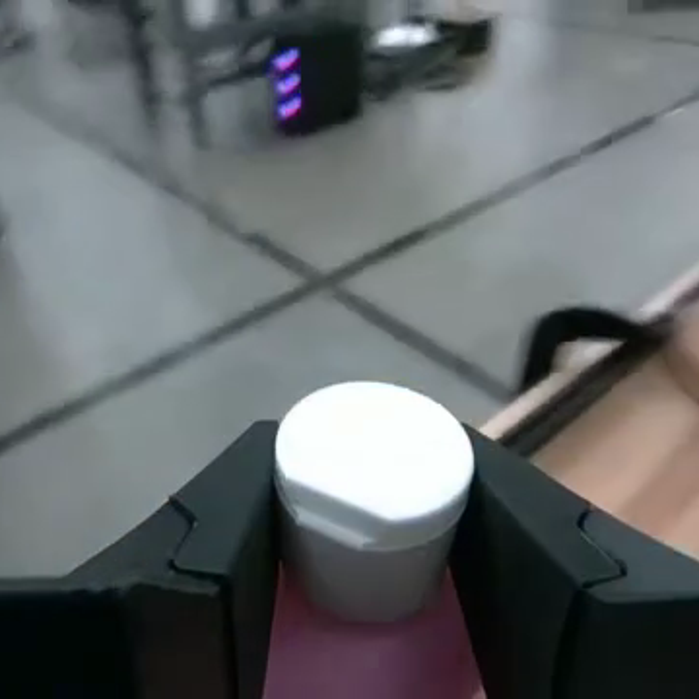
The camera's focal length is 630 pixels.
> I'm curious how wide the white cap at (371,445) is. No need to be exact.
3 cm, roughly.
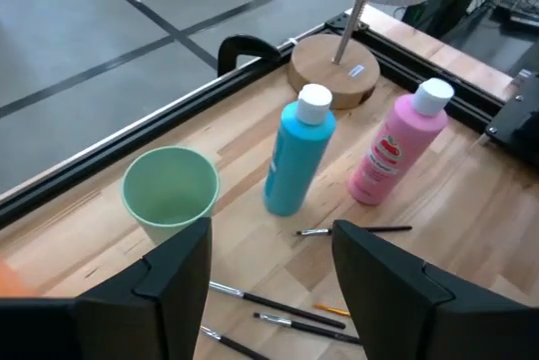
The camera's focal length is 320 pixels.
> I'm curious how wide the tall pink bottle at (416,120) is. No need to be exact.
5 cm, roughly.
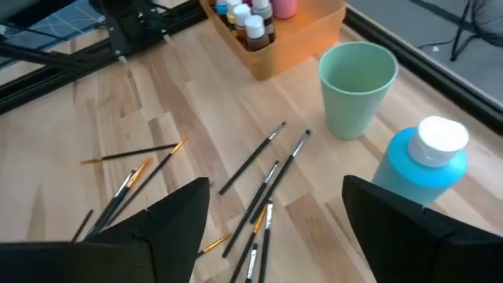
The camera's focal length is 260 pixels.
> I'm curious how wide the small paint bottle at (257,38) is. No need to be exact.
3 cm, roughly.
